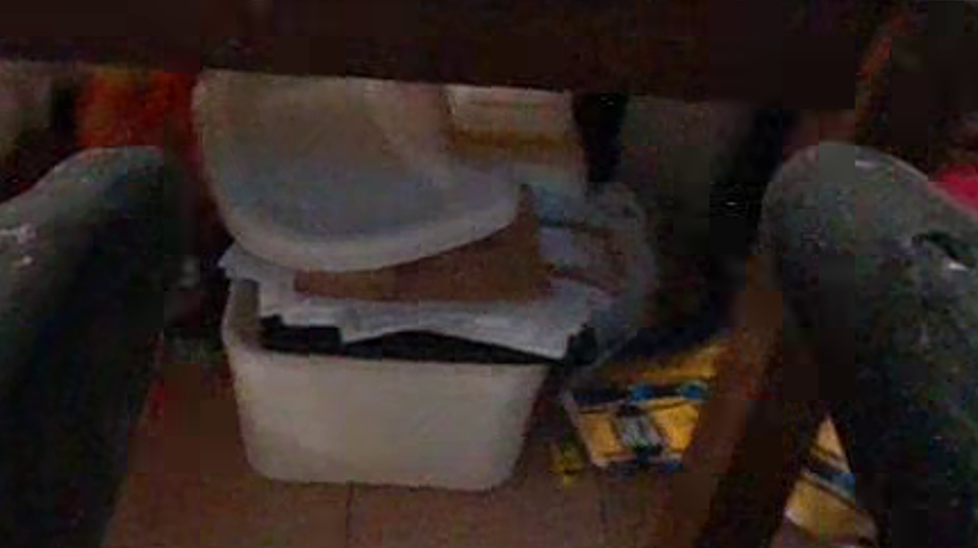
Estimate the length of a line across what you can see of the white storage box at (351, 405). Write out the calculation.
True size: about 30.0 cm
Endpoints: (232, 372), (519, 453)
Size in pixels = sqrt((519 - 232)^2 + (453 - 372)^2) = 298 px
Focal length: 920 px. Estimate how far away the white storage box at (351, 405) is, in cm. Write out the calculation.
Depth = focal length * true size / size in pixels = 920 * 30.0 / 298 = 92.6 cm
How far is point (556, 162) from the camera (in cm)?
101.9
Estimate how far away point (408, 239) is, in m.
0.86
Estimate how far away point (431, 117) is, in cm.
102.3
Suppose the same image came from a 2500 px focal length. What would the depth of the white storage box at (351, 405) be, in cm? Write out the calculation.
Depth = focal length * true size / size in pixels = 2500 * 30.0 / 298 = 251.7 cm
